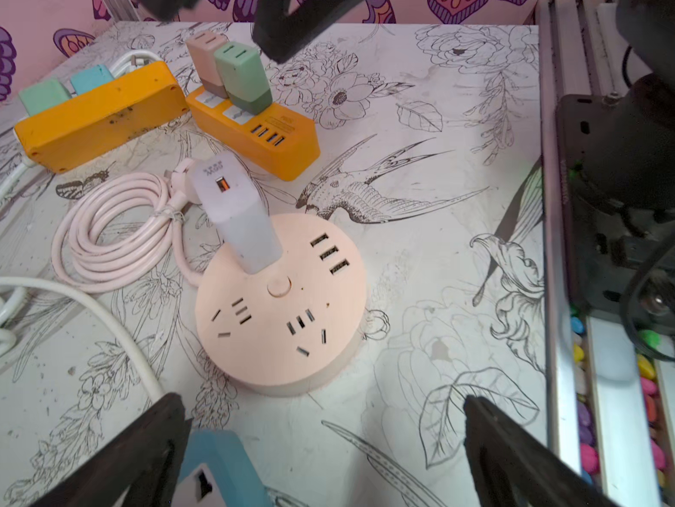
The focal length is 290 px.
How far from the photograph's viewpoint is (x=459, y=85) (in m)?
0.310

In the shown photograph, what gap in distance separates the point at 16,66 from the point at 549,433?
790 mm

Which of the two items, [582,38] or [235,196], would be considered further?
[582,38]

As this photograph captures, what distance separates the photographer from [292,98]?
32.7cm

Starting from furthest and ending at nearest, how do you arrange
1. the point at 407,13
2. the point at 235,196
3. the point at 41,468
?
the point at 407,13 → the point at 41,468 → the point at 235,196

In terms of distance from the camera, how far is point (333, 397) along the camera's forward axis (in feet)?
0.557

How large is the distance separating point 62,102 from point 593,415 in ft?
1.571

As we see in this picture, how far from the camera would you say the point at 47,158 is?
273mm

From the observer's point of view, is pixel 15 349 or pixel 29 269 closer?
pixel 15 349

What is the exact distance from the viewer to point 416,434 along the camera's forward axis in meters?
0.158

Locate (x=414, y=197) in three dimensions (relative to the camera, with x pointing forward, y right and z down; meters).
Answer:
(0.239, 0.062, -0.043)

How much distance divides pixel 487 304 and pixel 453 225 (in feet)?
0.197

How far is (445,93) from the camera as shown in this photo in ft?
1.001

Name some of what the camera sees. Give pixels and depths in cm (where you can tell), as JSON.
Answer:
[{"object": "white plug", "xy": [235, 218], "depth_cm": 14.2}, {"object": "pink cord", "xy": [114, 235]}, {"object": "blue power strip", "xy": [217, 464]}, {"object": "patterned table", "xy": [441, 106], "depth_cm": 29.5}, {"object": "round pink socket", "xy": [284, 325], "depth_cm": 16.4}, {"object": "orange power strip", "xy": [257, 133], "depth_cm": 25.3}]

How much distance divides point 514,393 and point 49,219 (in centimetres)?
39.9

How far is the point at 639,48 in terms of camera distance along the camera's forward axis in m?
0.161

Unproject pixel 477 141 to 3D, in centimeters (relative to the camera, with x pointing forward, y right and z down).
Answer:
(26.4, 12.5, -9.4)

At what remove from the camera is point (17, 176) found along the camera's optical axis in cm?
27.7
